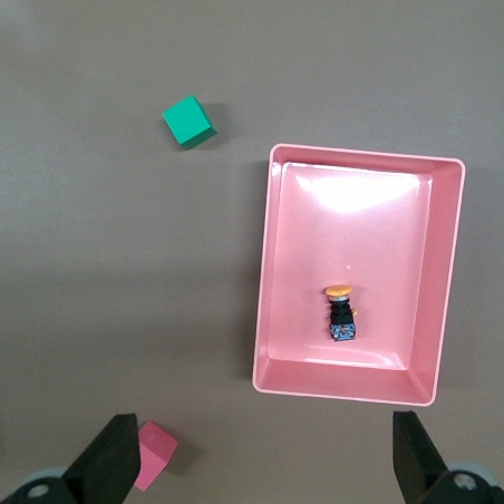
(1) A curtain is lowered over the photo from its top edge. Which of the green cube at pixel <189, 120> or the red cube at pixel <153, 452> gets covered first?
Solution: the green cube
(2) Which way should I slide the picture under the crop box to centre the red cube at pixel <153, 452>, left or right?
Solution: right
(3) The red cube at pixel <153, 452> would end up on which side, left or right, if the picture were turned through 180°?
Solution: right
